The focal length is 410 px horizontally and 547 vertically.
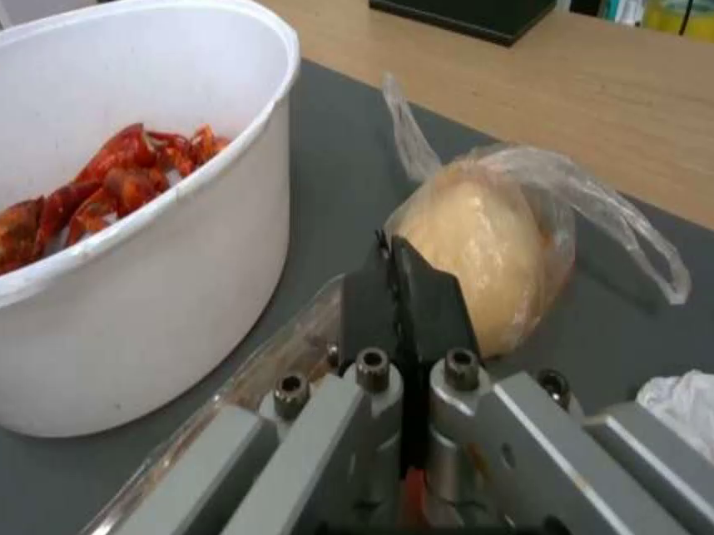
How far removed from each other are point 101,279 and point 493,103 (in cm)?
32.6

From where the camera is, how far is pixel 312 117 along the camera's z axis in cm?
36.6

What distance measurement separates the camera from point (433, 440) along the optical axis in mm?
94

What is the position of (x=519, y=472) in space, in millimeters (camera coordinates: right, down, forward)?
(29, 28, 74)

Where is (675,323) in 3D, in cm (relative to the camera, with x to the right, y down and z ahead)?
(16.8, 2.2, 21.5)

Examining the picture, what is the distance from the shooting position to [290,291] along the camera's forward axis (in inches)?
9.65

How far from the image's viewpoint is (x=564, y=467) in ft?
0.210

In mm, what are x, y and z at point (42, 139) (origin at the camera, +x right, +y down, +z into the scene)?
(-220, -67, 283)

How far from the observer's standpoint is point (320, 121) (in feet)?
1.184

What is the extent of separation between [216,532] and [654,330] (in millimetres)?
231

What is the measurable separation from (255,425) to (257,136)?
4.51 inches

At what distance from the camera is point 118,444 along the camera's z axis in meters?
0.199

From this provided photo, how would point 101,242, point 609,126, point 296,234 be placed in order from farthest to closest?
point 609,126 > point 296,234 > point 101,242

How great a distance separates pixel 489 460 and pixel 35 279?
134 mm

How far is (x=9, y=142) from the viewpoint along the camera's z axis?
0.269 m

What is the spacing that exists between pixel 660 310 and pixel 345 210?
7.47 inches

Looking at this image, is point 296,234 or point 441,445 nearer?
point 441,445

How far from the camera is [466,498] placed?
0.304ft

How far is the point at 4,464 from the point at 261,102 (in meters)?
0.201

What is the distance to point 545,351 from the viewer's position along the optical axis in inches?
8.21

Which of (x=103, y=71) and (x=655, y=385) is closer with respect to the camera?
(x=655, y=385)

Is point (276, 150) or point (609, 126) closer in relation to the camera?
point (276, 150)

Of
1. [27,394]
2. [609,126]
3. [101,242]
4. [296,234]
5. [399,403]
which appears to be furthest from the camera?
[609,126]
